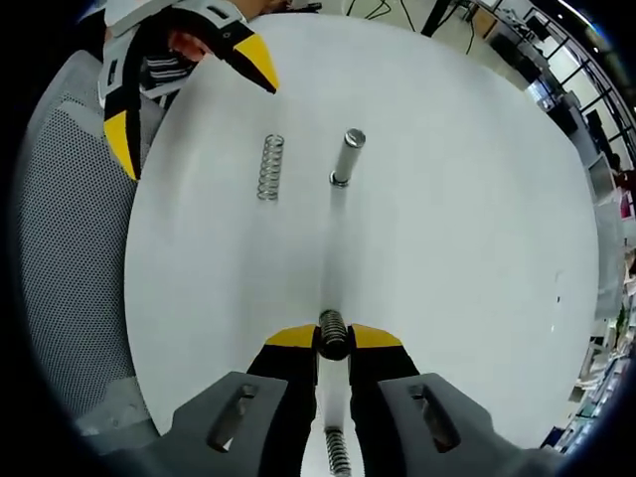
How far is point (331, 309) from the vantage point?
0.461 ft

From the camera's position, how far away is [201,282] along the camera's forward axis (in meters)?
0.136

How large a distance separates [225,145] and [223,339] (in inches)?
6.27

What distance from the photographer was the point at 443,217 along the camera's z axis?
0.161 meters

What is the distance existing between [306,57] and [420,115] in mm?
153

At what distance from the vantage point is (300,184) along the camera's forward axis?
0.155 m

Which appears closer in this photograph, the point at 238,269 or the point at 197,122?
the point at 238,269

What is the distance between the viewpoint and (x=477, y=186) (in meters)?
0.172

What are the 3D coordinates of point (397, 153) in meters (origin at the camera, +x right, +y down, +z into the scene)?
(0.062, -0.072, 0.168)

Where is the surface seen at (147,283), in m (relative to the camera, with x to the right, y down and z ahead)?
(-0.156, 0.042, 0.131)

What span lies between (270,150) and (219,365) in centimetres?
17.8

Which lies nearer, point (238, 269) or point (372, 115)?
point (238, 269)

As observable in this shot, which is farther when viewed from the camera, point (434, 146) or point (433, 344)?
point (434, 146)

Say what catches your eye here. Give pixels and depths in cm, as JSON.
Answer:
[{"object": "bare pin", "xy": [270, 165], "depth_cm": 15.6}, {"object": "held spring", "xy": [333, 333], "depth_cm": 11.0}]

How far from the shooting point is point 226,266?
0.140 meters

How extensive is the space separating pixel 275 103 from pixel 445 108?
0.194 m

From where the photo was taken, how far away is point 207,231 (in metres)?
0.144

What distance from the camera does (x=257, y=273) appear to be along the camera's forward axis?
0.141 metres
